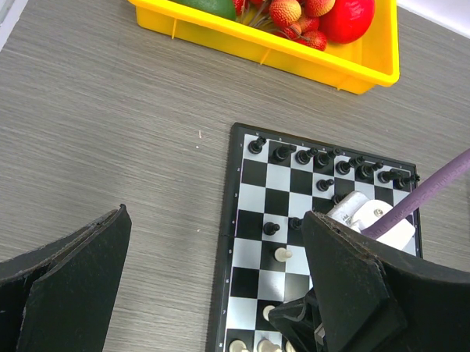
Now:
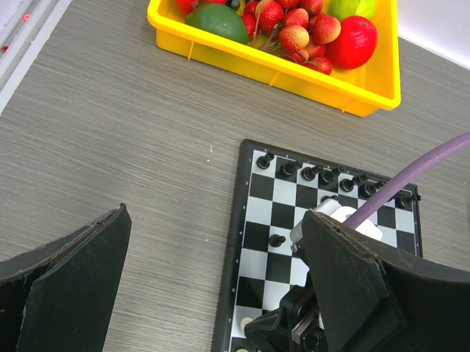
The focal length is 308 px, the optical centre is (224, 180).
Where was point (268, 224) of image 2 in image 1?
[262, 211]
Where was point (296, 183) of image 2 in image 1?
[290, 168]
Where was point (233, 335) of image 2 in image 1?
[228, 326]
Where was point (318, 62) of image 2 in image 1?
[312, 37]
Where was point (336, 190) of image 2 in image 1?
[331, 173]
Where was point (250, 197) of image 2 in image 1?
[242, 184]
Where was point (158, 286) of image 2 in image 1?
[149, 280]
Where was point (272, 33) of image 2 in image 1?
[261, 7]
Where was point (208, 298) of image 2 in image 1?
[202, 290]
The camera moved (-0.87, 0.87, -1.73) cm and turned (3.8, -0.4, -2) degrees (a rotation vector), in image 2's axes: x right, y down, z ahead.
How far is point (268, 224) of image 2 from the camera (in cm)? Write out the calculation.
In image 1: (262, 211)
Lens distortion: small
Corrected for the turn = (262, 211) rotated by (-3.8, 0.4, 2) degrees = (263, 233)
Parallax in y = 233 - 224 = 9 px, too small to triangulate
Depth ≈ 37.2 cm
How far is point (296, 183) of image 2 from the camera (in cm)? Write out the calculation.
In image 1: (290, 168)
Lens distortion: small
Corrected for the turn = (290, 168) rotated by (-3.8, 0.4, 2) degrees = (292, 191)
Parallax in y = 191 - 183 = 8 px, too small to triangulate
Depth ≈ 39.9 cm
